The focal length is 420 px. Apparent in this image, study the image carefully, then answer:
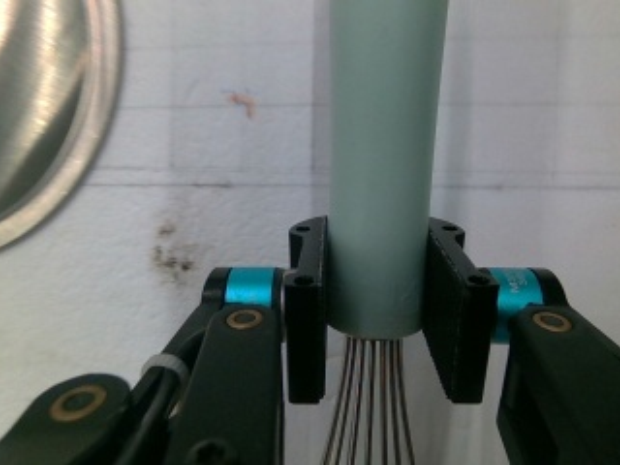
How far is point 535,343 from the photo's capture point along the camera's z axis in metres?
0.061

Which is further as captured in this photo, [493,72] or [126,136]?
[126,136]

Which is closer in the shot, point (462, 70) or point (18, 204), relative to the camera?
point (462, 70)

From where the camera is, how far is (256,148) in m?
0.136

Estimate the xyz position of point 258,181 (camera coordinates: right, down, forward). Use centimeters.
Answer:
(-1.6, -1.7, 13.7)

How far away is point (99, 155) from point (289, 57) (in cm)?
7.3

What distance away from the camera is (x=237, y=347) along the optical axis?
0.063 meters

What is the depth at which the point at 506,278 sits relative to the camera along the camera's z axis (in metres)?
0.076

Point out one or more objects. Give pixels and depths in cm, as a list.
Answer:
- whisk (386,163): 8.1 cm

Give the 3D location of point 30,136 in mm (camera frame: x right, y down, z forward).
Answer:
(-94, -32, 146)

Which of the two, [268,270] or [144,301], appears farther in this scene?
[144,301]

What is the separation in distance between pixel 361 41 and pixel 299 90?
60 mm

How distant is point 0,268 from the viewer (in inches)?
6.10

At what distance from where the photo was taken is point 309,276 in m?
0.077

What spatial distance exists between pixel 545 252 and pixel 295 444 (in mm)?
98

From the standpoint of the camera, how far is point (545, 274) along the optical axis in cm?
7.6

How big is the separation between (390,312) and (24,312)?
0.446ft

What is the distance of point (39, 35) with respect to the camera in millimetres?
144
